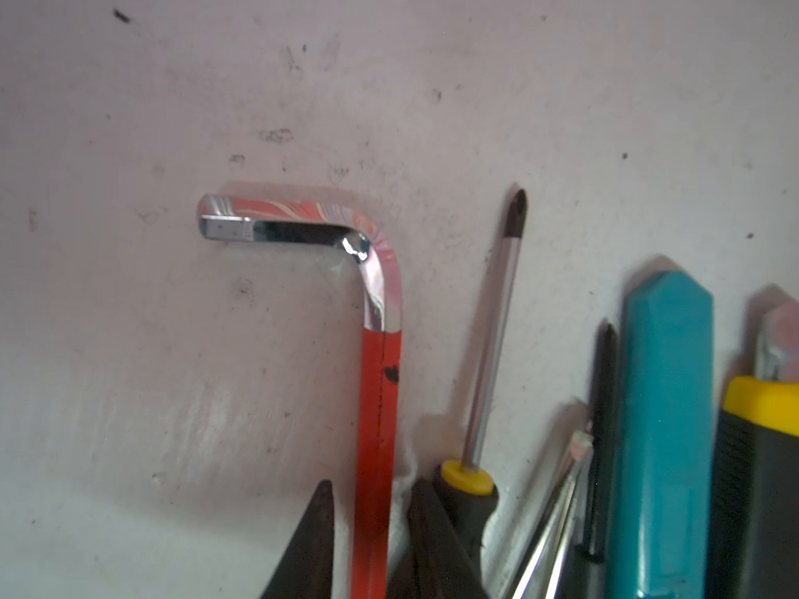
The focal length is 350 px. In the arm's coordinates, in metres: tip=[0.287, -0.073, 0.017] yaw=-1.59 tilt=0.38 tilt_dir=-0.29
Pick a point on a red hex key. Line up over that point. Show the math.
Red hex key: pixel (377, 404)
Where the gripper would land: (365, 502)
Offset right in the picture ≈ 0.003 m
Offset up in the picture ≈ 0.026 m
Picture right, in the arm's axes = (cos(yaw), sin(yaw)) = (cos(-1.59), sin(-1.59)) = (-0.019, -1.000)
Picture up, in the arm's axes = (-sin(yaw), cos(yaw)) = (1.000, -0.019)
Move = offset right · picture right + offset up · picture up = 0.003 · (-0.019, -1.000) + 0.026 · (1.000, -0.019) = (0.026, -0.003) m
New position = tip + move = (0.287, -0.073) + (0.026, -0.003) = (0.313, -0.076) m
Length of the move = √(0.026² + (-0.003)²) = 0.026 m
Lined up already (within 0.02 m)? 0.026 ≥ 0.02, so no
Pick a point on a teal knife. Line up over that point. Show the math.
Teal knife: pixel (666, 431)
Where the gripper would land: (365, 502)
Offset right in the picture ≈ 0.088 m
Offset up in the picture ≈ 0.016 m
Picture right, in the arm's axes = (cos(yaw), sin(yaw)) = (cos(-1.59), sin(-1.59)) = (-0.019, -1.000)
Picture up, in the arm's axes = (-sin(yaw), cos(yaw)) = (1.000, -0.019)
Move = offset right · picture right + offset up · picture up = 0.088 · (-0.019, -1.000) + 0.016 · (1.000, -0.019) = (0.014, -0.088) m
New position = tip + move = (0.287, -0.073) + (0.014, -0.088) = (0.301, -0.161) m
Length of the move = √(0.014² + (-0.088)²) = 0.089 m
Lined up already (within 0.02 m)? 0.089 ≥ 0.02, so no
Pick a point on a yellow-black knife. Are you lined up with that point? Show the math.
Yellow-black knife: pixel (779, 486)
Where the gripper would land: (365, 502)
Offset right in the picture ≈ 0.123 m
Offset up in the picture ≈ -0.001 m
Picture right, in the arm's axes = (cos(yaw), sin(yaw)) = (cos(-1.59), sin(-1.59)) = (-0.019, -1.000)
Picture up, in the arm's axes = (-sin(yaw), cos(yaw)) = (1.000, -0.019)
Move = offset right · picture right + offset up · picture up = 0.123 · (-0.019, -1.000) + (-0.001) · (1.000, -0.019) = (-0.003, -0.123) m
New position = tip + move = (0.287, -0.073) + (-0.003, -0.123) = (0.284, -0.196) m
Length of the move = √((-0.003)² + (-0.123)²) = 0.123 m
Lined up (within 0.02 m)? 0.123 ≥ 0.02, so no
